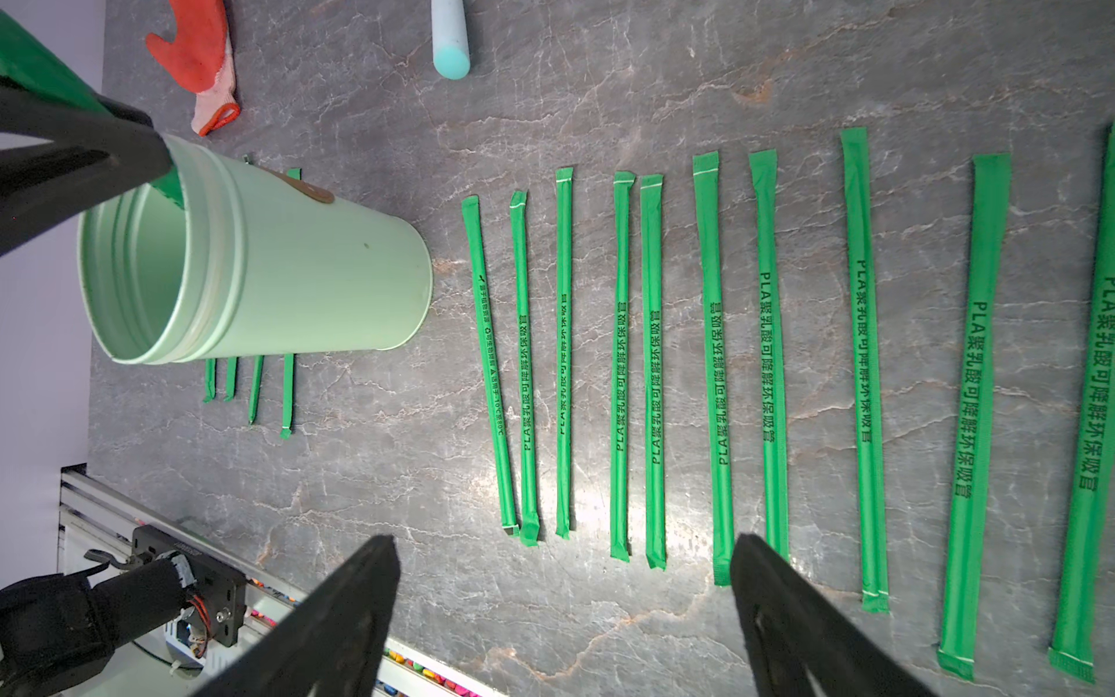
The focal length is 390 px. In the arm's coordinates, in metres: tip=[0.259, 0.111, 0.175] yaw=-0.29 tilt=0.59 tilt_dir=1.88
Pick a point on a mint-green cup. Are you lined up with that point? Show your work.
Mint-green cup: at (265, 272)
Where the gripper would land: (652, 431)
Gap right in the picture: about -0.176 m
Gap up in the picture: about 0.082 m
Picture right, in the arm's axes = (cos(yaw), sin(yaw)) = (cos(-0.29), sin(-0.29)) = (0.958, -0.286)
Picture up, in the arm's axes = (-sin(yaw), cos(yaw)) = (0.286, 0.958)
Move = gap right * picture right + gap up * picture up = -0.176 * (0.958, -0.286) + 0.082 * (0.286, 0.958) = (-0.145, 0.129) m
Goal = tip + move = (0.259, 0.111) + (-0.145, 0.129) = (0.114, 0.240) m
Distance to move = sqrt((-0.145)^2 + 0.129^2) = 0.194 m
Lined up (within 0.02 m)? 0.194 >= 0.02, so no
